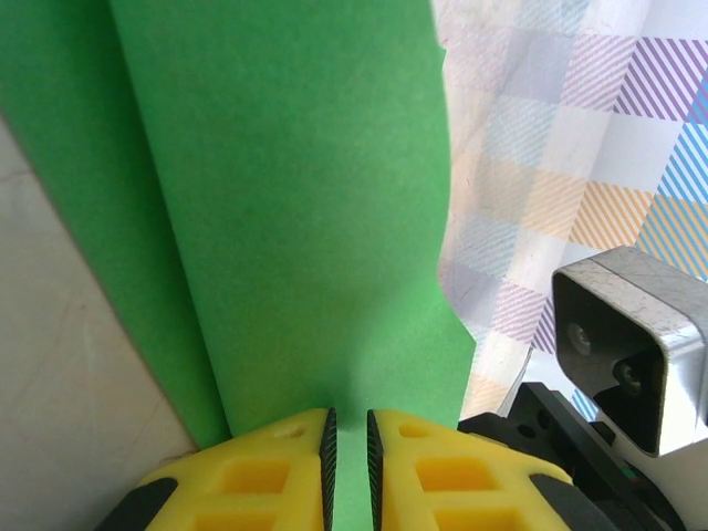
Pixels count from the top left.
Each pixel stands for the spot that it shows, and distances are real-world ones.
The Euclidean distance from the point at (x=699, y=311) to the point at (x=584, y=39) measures 20 centimetres.
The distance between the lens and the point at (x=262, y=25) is 5 centimetres.
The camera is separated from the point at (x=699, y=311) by 10 centimetres.
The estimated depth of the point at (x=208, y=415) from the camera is 8 centimetres.
